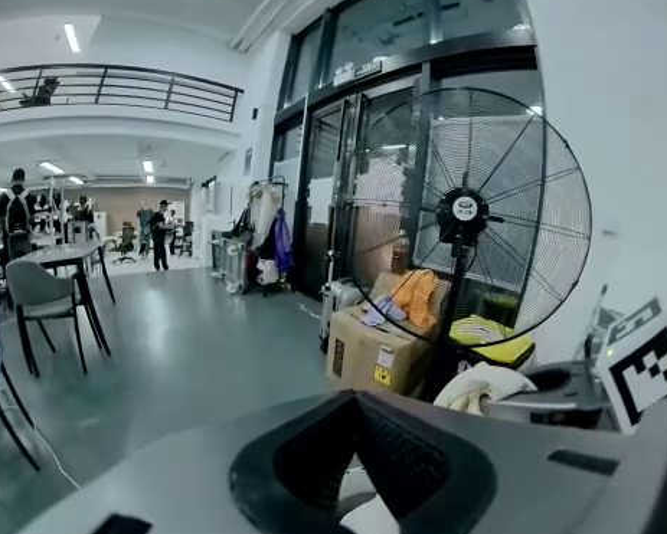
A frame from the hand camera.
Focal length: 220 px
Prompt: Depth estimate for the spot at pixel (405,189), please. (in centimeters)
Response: 177

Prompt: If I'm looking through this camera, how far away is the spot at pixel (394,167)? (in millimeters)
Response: 1840

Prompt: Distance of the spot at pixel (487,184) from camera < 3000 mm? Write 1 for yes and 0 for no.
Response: 1

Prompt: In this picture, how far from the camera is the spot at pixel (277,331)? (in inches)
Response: 75

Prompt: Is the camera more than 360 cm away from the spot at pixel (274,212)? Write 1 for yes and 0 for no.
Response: 0

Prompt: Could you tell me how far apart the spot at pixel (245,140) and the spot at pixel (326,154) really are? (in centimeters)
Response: 204

